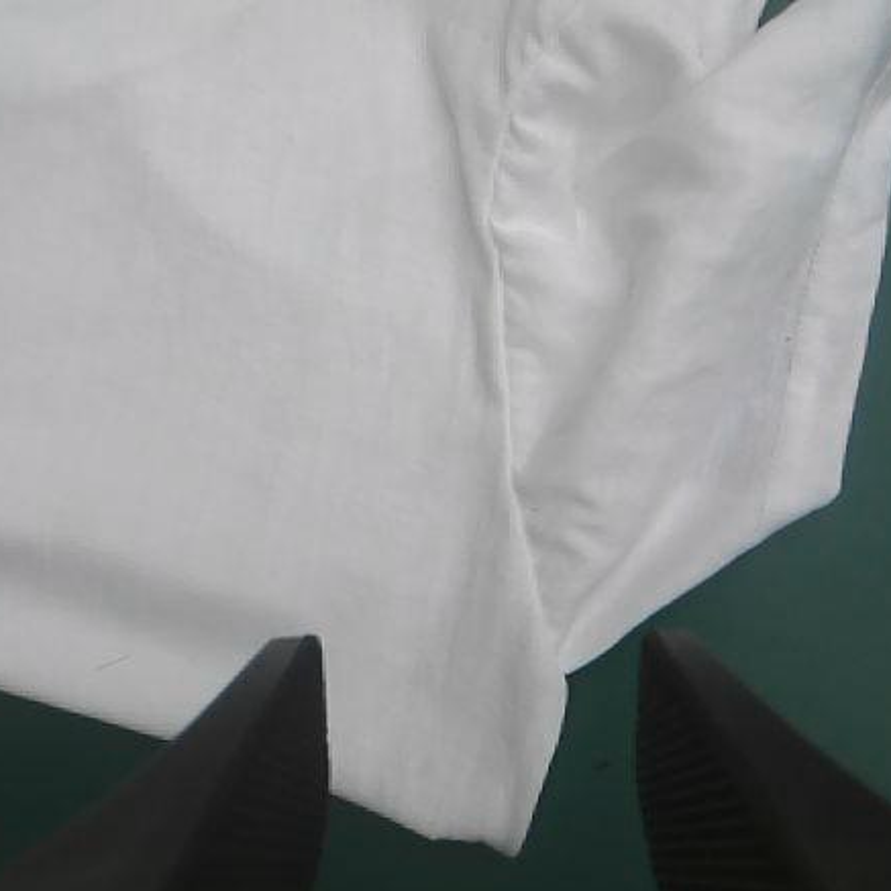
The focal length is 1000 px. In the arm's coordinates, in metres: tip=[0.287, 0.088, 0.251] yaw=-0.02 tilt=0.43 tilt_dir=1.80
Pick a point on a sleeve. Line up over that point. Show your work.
Sleeve: at (728, 308)
Where the gripper would land: (523, 587)
Gap right in the image ≈ 0.054 m
Gap up in the image ≈ 0.077 m
Image right, in the arm's axes = (cos(yaw), sin(yaw)) = (cos(-0.02), sin(-0.02)) = (1.000, -0.020)
Image up, in the arm's axes = (-sin(yaw), cos(yaw)) = (0.020, 1.000)
Move = gap right * image right + gap up * image up = 0.054 * (1.000, -0.020) + 0.077 * (0.020, 1.000) = (0.056, 0.076) m
New position = tip + move = (0.287, 0.088) + (0.056, 0.076) = (0.343, 0.164) m
Distance to move = sqrt(0.056^2 + 0.076^2) = 0.094 m
Lined up before the move (within 0.02 m)? 0.094 >= 0.02, so no
